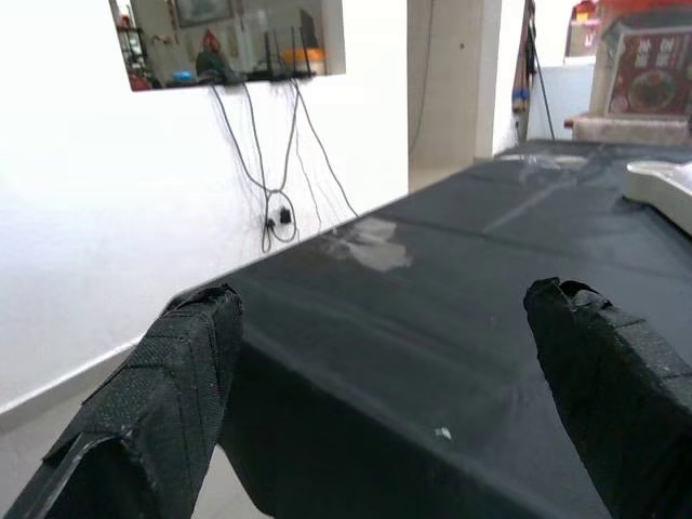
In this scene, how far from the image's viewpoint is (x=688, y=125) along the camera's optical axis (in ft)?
3.401

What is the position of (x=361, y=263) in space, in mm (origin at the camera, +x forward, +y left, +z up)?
(406, -15, -7)

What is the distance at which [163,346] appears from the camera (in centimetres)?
7.3

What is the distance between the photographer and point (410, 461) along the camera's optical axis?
0.207 meters

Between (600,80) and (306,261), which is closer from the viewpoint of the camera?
(306,261)

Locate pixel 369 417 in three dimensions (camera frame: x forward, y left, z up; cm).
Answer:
(22.7, -1.3, -8.4)

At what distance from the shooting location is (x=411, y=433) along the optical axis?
216 mm

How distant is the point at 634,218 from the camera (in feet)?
1.575

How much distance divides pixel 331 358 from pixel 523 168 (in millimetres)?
567

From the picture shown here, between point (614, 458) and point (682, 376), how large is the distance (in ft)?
0.062

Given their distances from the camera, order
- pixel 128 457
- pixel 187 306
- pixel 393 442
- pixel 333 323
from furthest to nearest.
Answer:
pixel 333 323, pixel 393 442, pixel 187 306, pixel 128 457

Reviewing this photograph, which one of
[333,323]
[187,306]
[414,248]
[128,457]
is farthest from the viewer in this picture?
[414,248]

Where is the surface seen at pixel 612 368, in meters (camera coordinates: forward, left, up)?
(0.072, -0.044, -0.019)

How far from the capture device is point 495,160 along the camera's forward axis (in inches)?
30.02

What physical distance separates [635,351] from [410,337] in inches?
8.90

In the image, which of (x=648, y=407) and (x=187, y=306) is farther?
(x=187, y=306)

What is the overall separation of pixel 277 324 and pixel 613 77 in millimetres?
1239

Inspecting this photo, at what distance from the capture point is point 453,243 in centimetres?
43.7

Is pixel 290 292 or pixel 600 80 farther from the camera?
pixel 600 80

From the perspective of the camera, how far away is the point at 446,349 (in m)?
0.278

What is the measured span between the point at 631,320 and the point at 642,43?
1.322 meters

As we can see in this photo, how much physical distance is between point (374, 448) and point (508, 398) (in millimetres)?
78

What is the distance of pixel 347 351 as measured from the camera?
0.920ft
